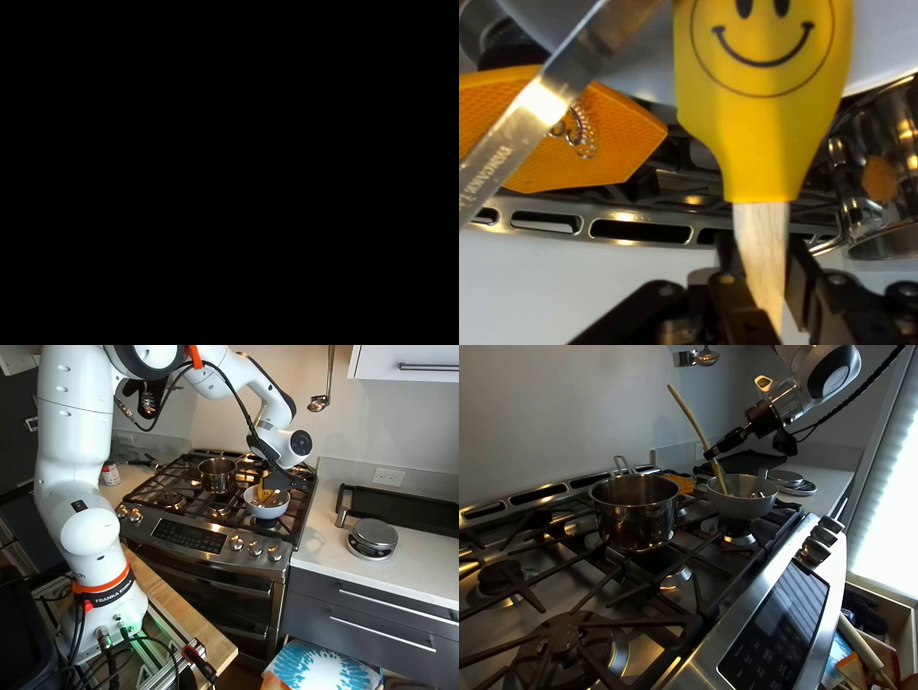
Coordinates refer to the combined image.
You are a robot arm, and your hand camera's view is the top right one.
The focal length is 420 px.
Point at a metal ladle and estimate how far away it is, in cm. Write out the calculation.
Location: (479, 172)
Endpoints: (495, 122), (530, 153)
Size in pixels = √((530 - 495)² + (153 - 122)²) = 47 px
Real size ≈ 1.7 cm
Depth = focal length × real size / size in pixels = 420 × 1.7 / 47 = 15.2 cm
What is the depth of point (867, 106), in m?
0.292
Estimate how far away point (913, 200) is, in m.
0.259
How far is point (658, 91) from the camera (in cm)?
17.6
